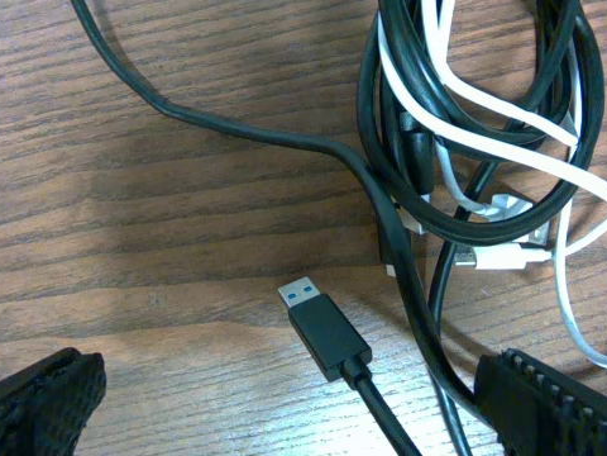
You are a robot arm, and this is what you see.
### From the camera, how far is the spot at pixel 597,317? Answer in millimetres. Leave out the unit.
147

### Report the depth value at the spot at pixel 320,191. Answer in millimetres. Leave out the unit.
151

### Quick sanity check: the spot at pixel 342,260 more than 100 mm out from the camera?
Yep

